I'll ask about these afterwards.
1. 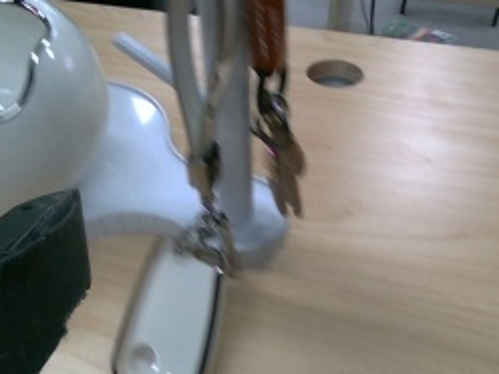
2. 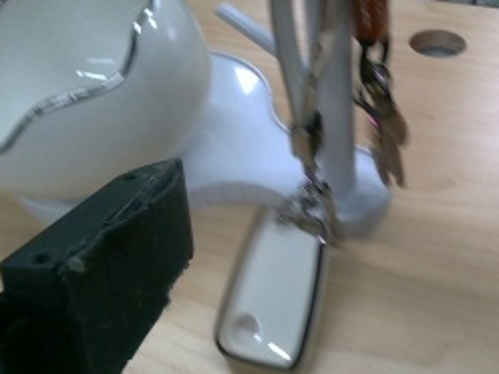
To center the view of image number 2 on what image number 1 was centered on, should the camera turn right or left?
right
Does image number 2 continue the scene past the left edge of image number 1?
yes
